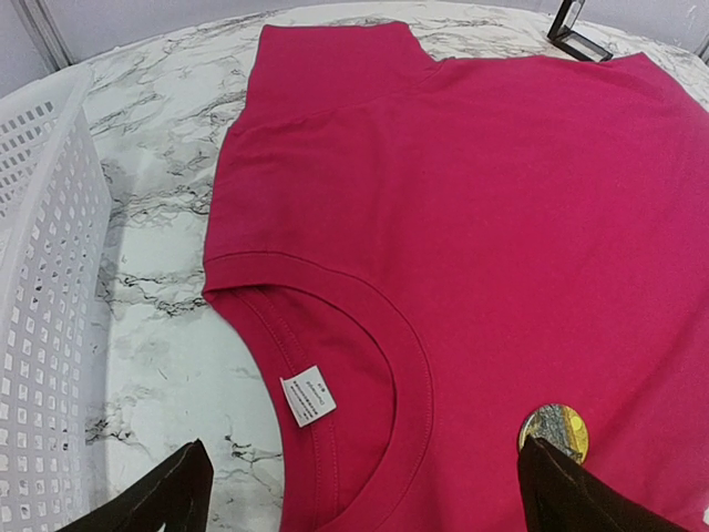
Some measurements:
In the actual world, the surface at (255,214) is how far from the surface at (185,310) (mm)?
Estimated: 76 mm.
what is distance of the surface at (519,120) to the camera
In mm, please.
Around 290 mm.
Pick the farther one: the surface at (185,310) or the surface at (232,457).
That's the surface at (185,310).
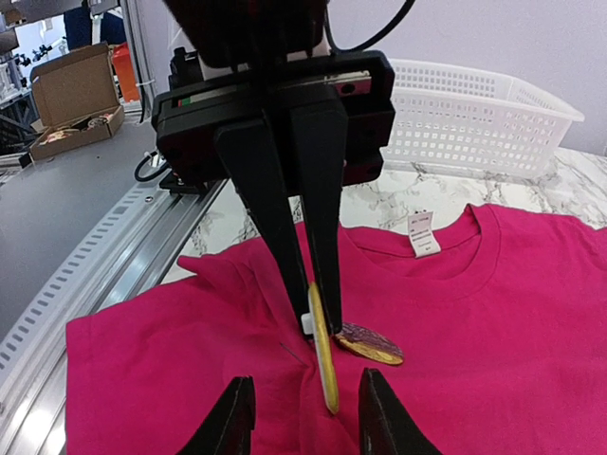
In the actual world, the surface at (253,297) is how far from the surface at (567,191) (mm)?
Estimated: 429 mm.
what is distance of the surface at (253,297) to the camera
In mm, please.
Around 223 mm.
Pick the farther one: the surface at (498,231) or the surface at (469,175).
That's the surface at (469,175).
